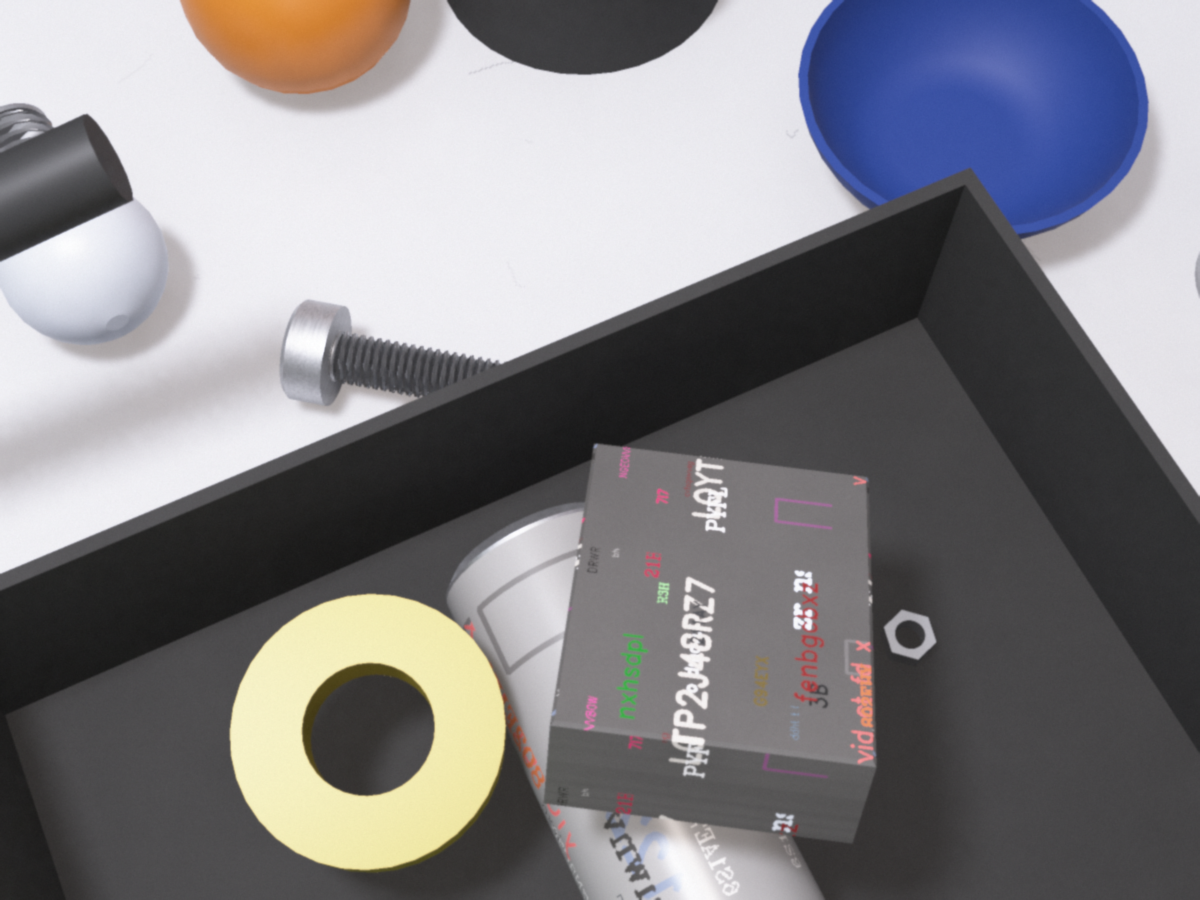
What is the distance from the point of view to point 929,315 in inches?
19.11

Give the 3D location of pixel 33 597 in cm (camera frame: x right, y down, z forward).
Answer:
(-13.9, 3.6, 39.1)

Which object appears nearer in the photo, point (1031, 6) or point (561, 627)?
point (561, 627)

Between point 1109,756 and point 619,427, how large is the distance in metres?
0.164

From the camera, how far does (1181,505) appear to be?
0.392 metres

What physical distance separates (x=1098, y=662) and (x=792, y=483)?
4.85 inches

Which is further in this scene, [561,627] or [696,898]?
[561,627]

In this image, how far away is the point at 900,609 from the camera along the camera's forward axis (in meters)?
0.454

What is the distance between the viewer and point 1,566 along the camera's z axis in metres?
0.463

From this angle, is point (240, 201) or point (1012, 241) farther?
point (240, 201)

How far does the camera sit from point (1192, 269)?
505 millimetres

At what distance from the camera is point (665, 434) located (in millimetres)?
478

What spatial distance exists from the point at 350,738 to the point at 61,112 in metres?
0.240

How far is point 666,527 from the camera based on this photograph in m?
0.372

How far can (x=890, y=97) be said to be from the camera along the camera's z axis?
529 millimetres

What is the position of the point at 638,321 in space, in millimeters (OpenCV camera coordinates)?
(10, -33, 411)

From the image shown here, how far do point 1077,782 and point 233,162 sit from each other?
32.3cm
